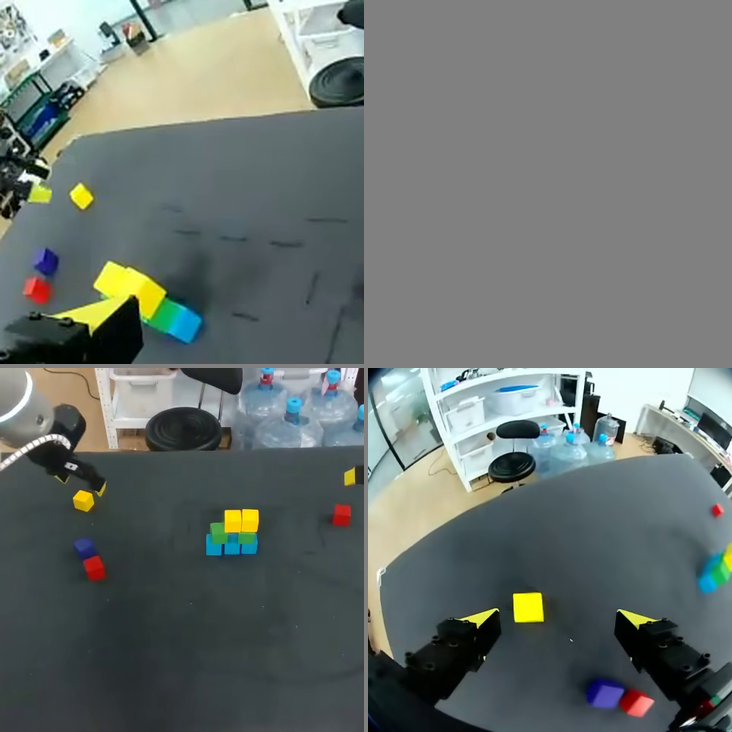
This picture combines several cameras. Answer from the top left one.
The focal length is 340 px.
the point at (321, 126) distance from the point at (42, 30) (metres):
4.605
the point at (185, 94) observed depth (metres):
2.531
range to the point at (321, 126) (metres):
0.416
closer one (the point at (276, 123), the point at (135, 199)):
point at (276, 123)
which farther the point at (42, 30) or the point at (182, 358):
point at (42, 30)
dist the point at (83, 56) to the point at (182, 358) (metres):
4.794
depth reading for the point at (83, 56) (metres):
4.465
